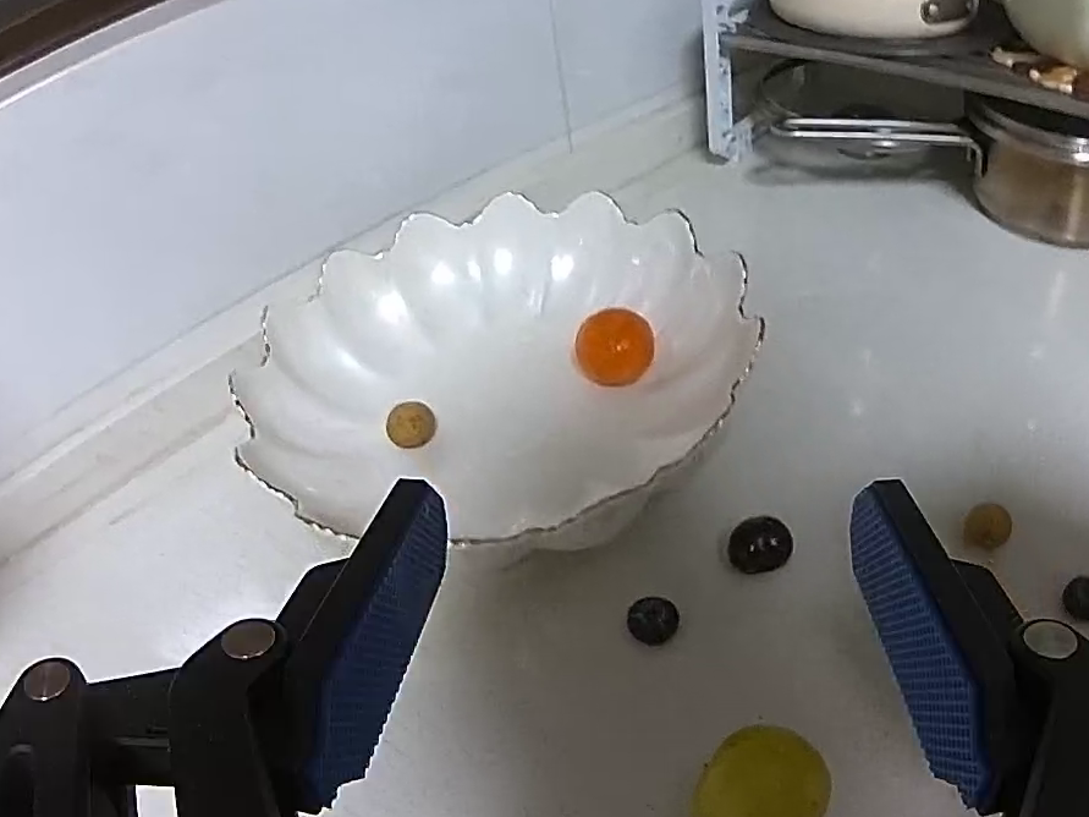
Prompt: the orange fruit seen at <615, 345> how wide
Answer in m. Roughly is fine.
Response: roughly 0.05 m

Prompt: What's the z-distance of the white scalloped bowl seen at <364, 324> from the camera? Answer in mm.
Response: roughly 452 mm

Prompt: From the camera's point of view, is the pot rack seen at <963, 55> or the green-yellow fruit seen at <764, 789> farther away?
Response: the pot rack

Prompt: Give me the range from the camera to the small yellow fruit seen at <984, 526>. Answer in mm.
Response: roughly 312 mm

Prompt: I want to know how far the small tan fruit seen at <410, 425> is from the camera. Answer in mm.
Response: roughly 388 mm

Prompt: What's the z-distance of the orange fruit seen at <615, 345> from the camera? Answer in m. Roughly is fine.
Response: roughly 0.41 m

